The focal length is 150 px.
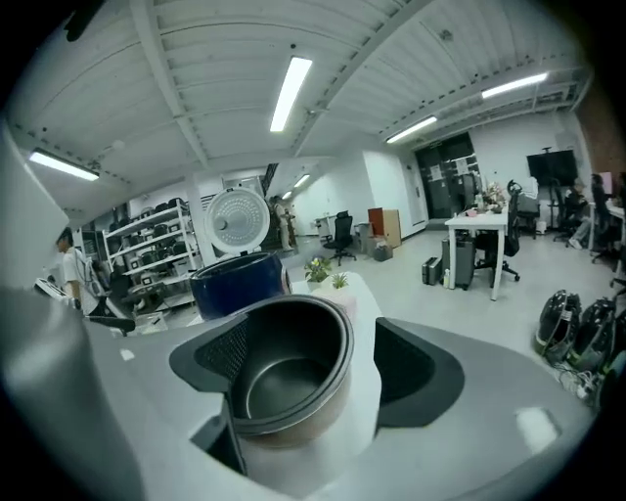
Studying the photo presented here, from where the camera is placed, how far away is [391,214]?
3.067m

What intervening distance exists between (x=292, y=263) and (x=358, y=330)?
3321 mm

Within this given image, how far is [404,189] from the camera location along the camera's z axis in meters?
3.522

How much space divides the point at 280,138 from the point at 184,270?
3220 millimetres

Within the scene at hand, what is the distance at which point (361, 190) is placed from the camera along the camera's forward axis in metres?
3.335

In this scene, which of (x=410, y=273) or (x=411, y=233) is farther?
(x=411, y=233)

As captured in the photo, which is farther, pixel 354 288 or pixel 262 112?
pixel 262 112

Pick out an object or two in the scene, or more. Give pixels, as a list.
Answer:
- inner pot [284, 387]

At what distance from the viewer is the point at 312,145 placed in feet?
10.284

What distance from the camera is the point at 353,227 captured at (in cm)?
349.8

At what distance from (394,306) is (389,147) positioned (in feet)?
13.076

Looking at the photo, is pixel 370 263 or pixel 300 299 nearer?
pixel 300 299

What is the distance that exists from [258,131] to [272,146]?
2.202 ft

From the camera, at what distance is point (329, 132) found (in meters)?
2.695

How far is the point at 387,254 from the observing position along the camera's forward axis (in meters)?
2.650

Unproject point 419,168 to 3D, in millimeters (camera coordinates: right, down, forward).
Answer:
(3466, -2457, 3761)

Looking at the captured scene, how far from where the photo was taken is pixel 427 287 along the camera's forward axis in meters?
1.472

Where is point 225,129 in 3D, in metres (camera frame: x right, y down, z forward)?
(-1.413, -1.948, 1.893)
